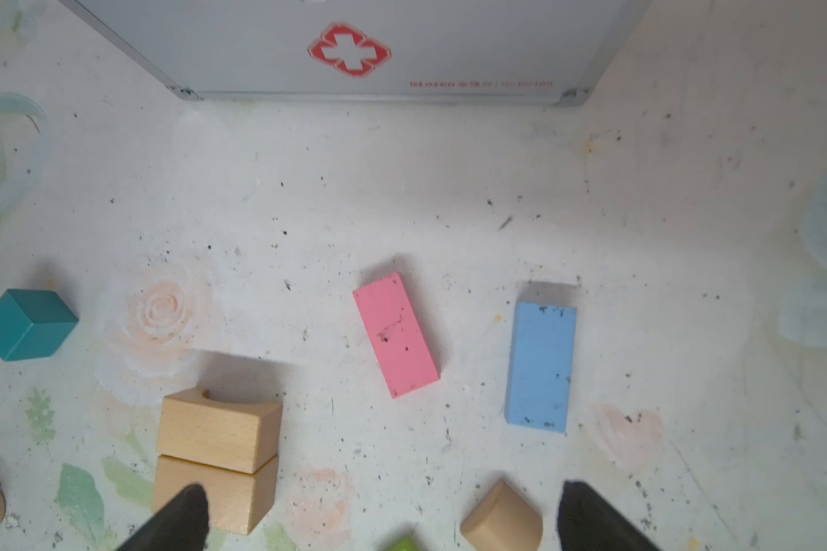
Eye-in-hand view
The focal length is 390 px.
To be in the horizontal centre of the wrist-camera image, the teal cube near (x=29, y=323) would need to be nudged to the right.
Moving the pink block near (x=405, y=358) over to the teal cube near (x=29, y=323) requires a horizontal shift in the frame to the left.
